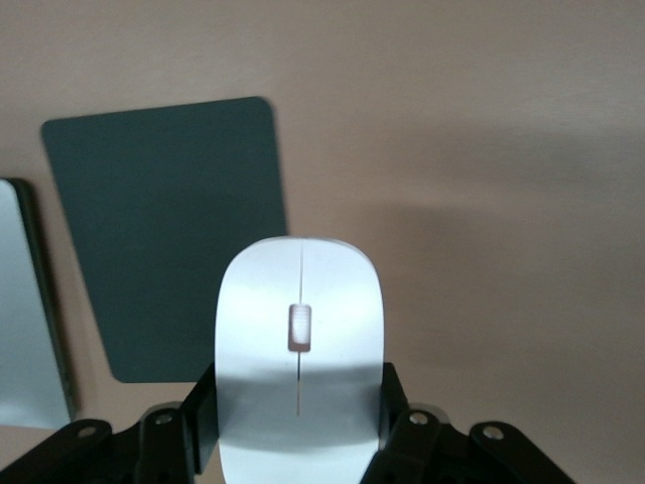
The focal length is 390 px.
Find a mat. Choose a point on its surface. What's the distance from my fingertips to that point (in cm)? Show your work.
Where the fingertips would meet: pixel (301, 394), depth ~ 16.4 cm
Mat: pixel (166, 242), depth ~ 27.6 cm
Forward = object depth - fingertip depth = 27.6 - 16.4 = 11.2 cm
Right of the fingertips ~ -10.2 cm
Down from the fingertips ~ -6.5 cm
Total distance = sqrt(forward**2 + right**2 + down**2) = sqrt(11.2**2 + (-10.2)**2 + (-6.5)**2) = 16.5 cm
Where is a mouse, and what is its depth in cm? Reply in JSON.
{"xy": [298, 342], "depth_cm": 12.8}
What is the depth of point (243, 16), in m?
0.231
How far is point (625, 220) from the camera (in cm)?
24.7
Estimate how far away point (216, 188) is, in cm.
26.1
